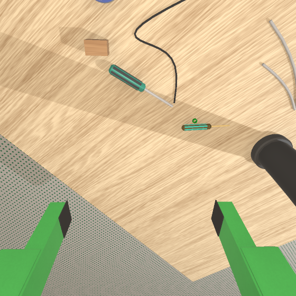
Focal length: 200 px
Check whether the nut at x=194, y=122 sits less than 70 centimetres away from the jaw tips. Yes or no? yes
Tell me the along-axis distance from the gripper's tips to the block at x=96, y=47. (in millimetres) approximately 277 millimetres
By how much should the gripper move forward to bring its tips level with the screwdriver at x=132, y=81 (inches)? approximately 11.5 inches
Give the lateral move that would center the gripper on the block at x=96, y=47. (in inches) 3.0 inches to the left
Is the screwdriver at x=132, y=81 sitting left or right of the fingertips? left
